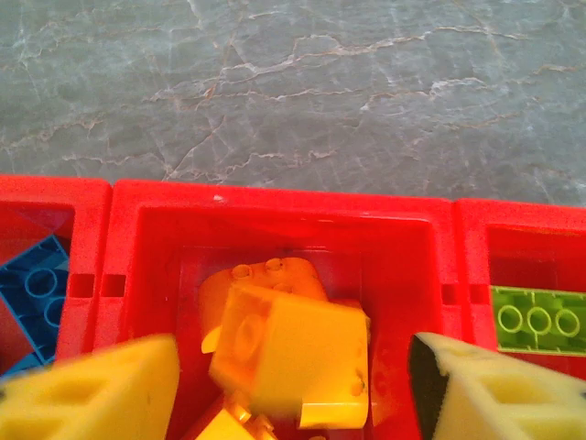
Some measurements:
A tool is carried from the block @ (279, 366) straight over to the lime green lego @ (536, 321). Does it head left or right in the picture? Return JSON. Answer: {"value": "right"}
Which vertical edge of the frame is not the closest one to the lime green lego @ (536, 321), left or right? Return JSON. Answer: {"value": "left"}
